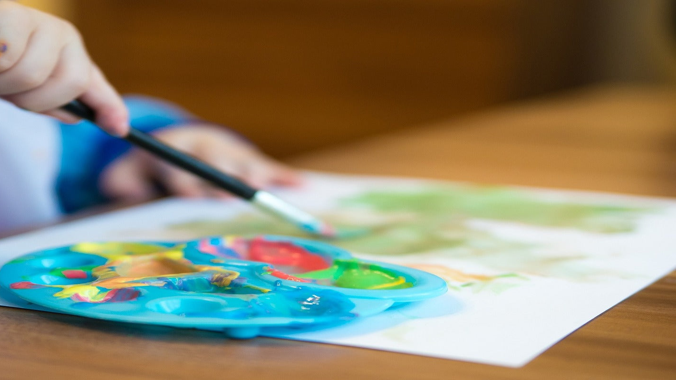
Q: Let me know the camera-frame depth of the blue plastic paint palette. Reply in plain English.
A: Looks like 54 centimeters.
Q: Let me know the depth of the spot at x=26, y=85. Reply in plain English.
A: Looks like 59 centimeters.
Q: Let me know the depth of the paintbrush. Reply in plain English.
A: Looks like 68 centimeters.
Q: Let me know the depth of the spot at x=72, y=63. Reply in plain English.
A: Looks like 60 centimeters.
